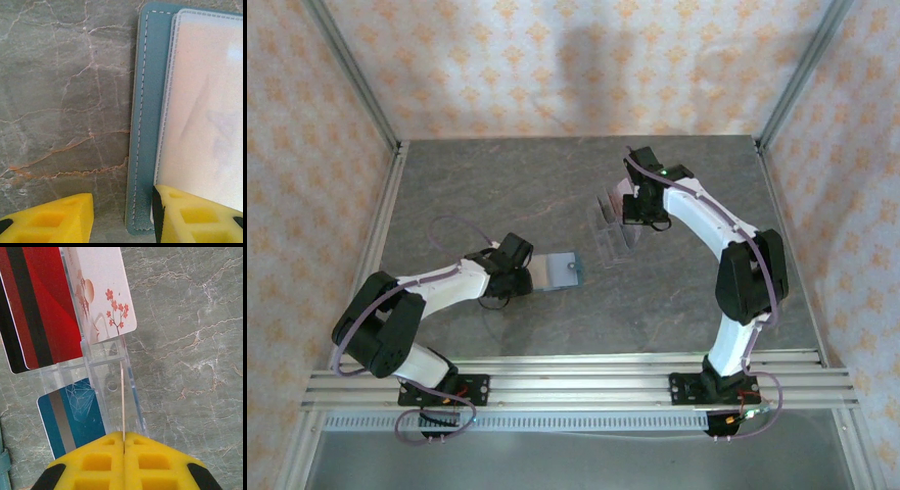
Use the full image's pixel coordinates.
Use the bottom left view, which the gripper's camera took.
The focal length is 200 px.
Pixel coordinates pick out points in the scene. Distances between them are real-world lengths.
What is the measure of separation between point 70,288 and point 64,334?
0.100ft

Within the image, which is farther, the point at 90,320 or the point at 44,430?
the point at 44,430

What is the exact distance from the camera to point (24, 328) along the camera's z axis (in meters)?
0.11

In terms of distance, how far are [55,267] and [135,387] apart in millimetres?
125

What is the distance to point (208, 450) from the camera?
20.2 cm

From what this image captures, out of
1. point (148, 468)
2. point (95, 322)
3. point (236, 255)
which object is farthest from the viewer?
point (236, 255)

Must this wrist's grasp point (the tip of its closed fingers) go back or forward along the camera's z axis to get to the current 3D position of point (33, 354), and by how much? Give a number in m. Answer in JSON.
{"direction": "forward", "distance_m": 0.019}

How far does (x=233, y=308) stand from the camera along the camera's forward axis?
182mm

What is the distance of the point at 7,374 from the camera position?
21.1 centimetres

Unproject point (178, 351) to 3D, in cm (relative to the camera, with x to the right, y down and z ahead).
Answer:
(5.5, -1.7, 19.2)

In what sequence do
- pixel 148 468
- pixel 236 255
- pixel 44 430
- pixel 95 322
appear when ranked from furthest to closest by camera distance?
pixel 44 430 → pixel 236 255 → pixel 95 322 → pixel 148 468

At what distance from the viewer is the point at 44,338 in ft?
0.39

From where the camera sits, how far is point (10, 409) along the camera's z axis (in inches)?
8.51

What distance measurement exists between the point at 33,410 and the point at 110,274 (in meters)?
0.18

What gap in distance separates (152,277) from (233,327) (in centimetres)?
9.1

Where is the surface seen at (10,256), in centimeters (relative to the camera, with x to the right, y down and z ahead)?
(-6.0, -6.1, 10.7)

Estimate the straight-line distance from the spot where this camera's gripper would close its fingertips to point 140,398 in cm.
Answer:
10.9

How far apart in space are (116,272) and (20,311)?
2.31 inches

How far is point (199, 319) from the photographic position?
7.32 inches

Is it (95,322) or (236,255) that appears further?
(236,255)

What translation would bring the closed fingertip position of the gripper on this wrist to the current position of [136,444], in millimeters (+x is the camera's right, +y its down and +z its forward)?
(4, -4, -15)

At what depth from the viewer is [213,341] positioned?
187 millimetres

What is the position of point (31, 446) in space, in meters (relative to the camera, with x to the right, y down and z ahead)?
(-0.100, 0.086, 0.220)

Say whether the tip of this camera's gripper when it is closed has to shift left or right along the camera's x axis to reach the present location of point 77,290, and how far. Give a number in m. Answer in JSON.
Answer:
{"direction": "left", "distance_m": 0.029}

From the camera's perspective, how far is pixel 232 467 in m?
0.20

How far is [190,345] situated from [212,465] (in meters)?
0.13
